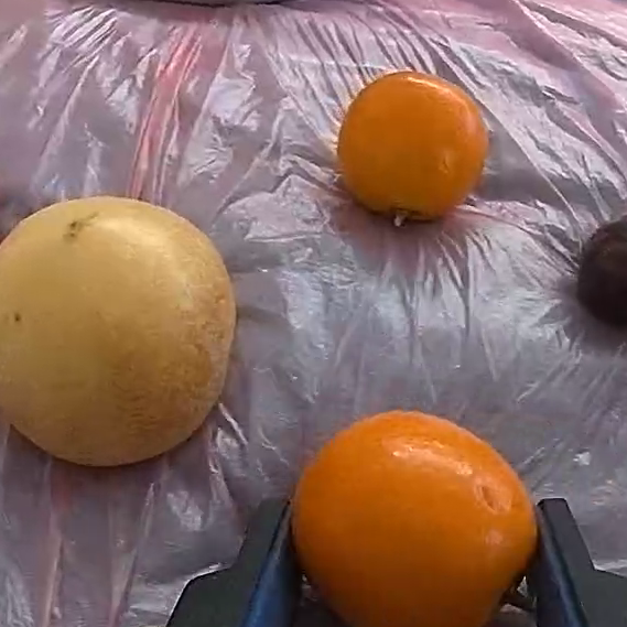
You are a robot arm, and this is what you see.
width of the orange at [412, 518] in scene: 0.037 metres
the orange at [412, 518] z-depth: 0.097 metres
